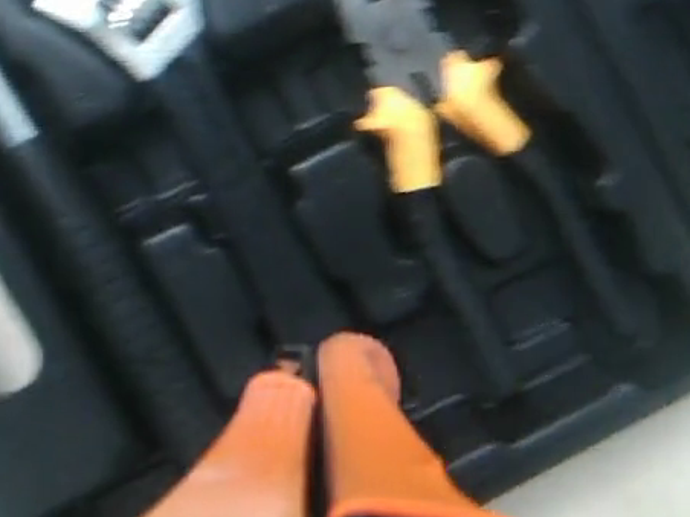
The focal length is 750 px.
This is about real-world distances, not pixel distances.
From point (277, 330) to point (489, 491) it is 2.9 inches.
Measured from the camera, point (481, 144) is 8.5 inches away.
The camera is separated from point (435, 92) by 8.2 inches.
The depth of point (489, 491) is 8.4 inches.
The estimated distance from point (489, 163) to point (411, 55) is 1.5 inches.
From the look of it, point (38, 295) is 7.9 inches from the camera.
